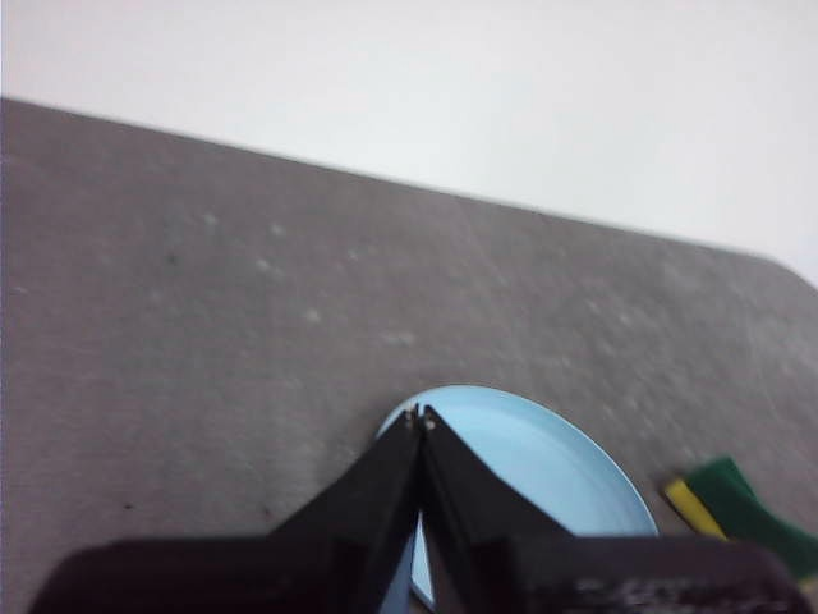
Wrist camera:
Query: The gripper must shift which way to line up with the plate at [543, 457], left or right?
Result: right
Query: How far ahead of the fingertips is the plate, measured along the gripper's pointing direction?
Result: 0.258 m
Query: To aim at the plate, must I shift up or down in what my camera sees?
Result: down
